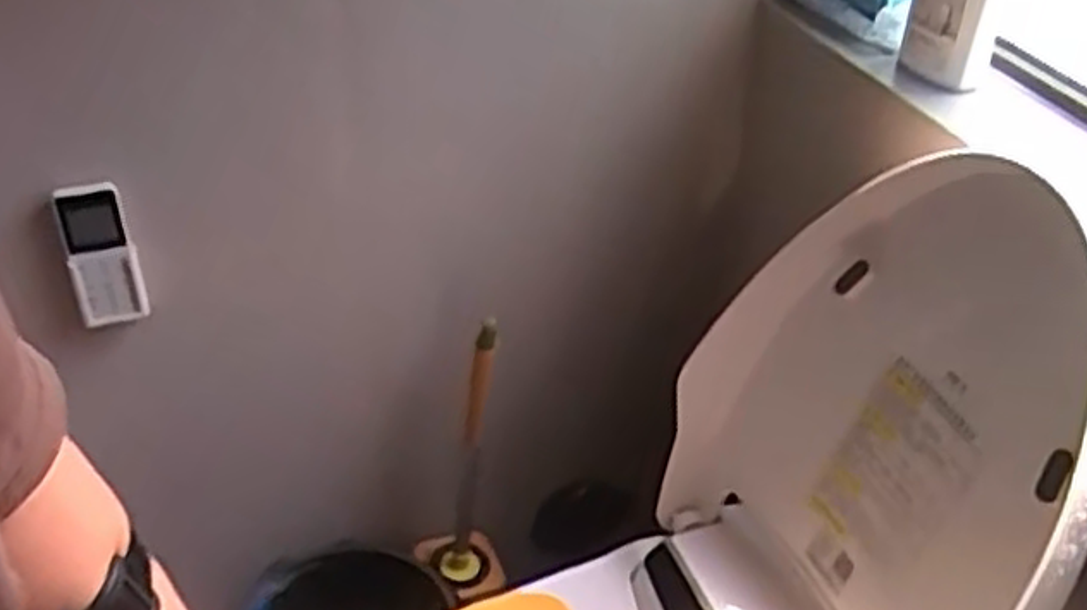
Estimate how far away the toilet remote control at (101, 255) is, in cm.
99.0
